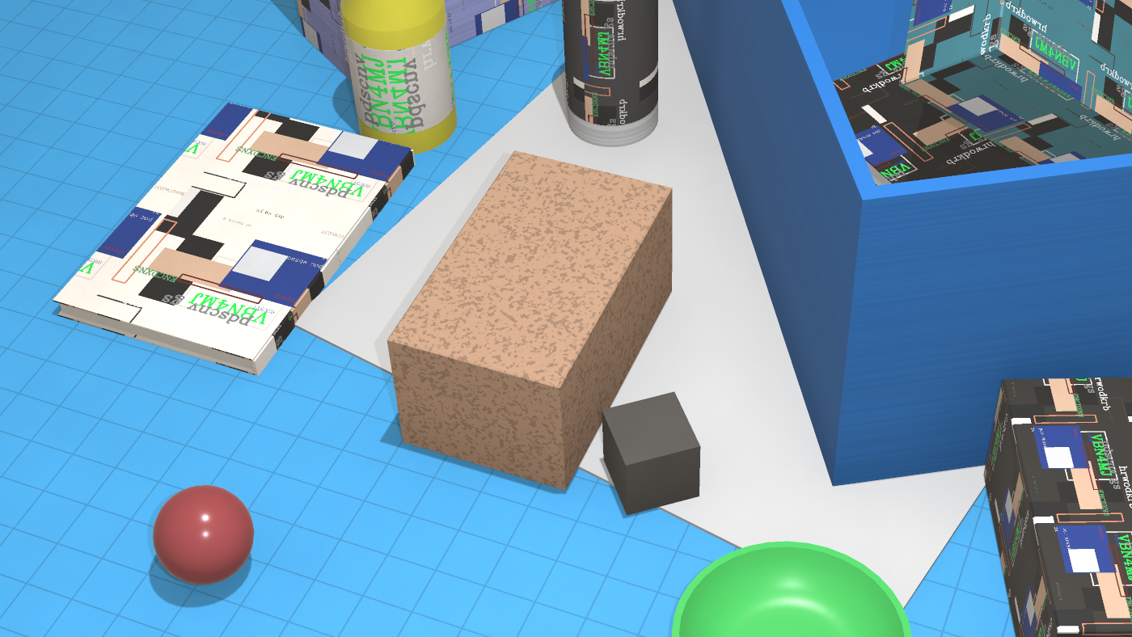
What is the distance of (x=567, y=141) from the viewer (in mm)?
971

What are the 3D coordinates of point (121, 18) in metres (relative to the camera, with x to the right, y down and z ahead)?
(-0.271, -0.183, 1.074)

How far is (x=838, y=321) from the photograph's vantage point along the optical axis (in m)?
0.736

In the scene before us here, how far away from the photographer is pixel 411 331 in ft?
2.534

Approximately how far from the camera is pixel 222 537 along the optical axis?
0.741 m

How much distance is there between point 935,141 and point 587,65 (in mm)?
189

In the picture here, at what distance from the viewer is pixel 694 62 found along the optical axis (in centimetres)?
101.3

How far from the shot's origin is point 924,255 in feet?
2.284

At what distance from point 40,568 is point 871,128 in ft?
1.570

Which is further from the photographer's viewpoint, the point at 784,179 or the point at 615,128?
the point at 615,128

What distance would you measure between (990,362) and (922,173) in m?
0.193

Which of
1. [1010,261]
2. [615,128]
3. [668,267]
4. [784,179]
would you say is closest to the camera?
[1010,261]

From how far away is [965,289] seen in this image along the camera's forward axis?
71.3cm

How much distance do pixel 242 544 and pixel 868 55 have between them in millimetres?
476

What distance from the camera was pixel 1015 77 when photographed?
2.535 ft

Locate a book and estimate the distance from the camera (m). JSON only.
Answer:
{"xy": [237, 238], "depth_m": 0.910}

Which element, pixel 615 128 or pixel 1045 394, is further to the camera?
pixel 615 128

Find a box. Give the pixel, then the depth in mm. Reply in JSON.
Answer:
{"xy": [534, 318], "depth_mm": 775}

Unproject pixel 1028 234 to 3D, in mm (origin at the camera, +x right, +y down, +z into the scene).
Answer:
(183, -33, 696)
